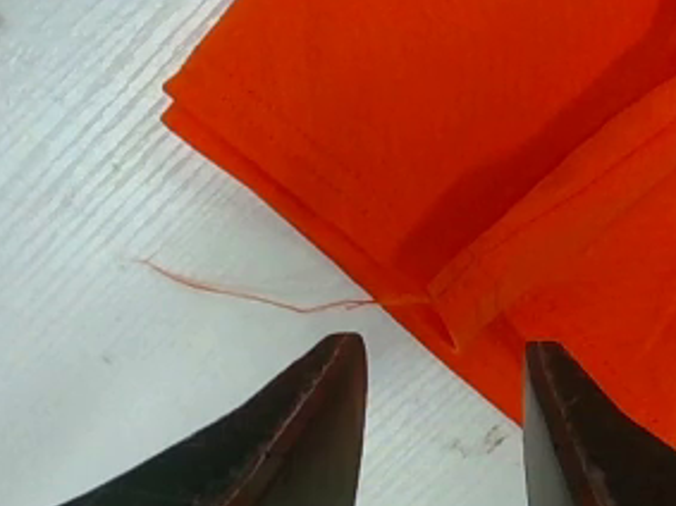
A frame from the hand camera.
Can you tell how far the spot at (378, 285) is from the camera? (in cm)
27.4 centimetres

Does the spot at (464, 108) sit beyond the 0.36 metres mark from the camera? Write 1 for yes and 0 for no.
0

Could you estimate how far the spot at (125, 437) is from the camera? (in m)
0.295 metres

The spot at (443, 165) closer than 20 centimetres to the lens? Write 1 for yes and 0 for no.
0

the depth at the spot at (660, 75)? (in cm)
26.0 centimetres

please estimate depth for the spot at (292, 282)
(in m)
0.284 metres

